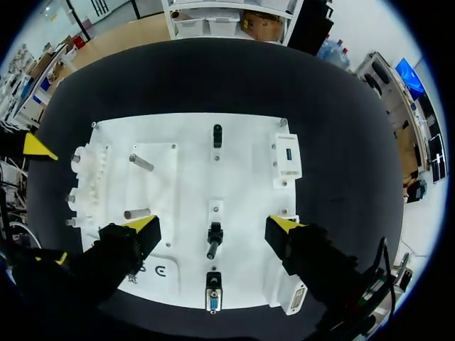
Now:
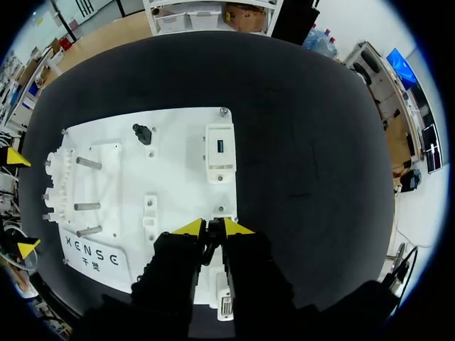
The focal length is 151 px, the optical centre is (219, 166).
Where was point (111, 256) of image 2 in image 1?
[158, 267]
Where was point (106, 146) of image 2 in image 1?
[159, 146]
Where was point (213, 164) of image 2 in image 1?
[283, 170]
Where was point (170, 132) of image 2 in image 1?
[235, 137]
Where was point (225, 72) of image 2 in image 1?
[274, 84]
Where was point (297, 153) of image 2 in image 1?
[336, 162]
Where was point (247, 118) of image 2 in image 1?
[299, 130]
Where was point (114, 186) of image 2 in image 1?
[169, 190]
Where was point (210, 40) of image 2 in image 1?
[252, 49]
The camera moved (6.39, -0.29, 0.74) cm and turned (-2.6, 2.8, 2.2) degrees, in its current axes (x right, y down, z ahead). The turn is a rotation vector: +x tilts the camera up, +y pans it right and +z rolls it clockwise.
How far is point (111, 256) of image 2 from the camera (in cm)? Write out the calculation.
Same point in image 1: (158, 267)
Lens distortion: too large to triangulate
Estimated depth ≈ 12.9 cm
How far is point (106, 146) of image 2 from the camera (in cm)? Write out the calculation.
Same point in image 1: (159, 146)
Lens distortion: too large to triangulate
Estimated depth ≈ 15.2 cm
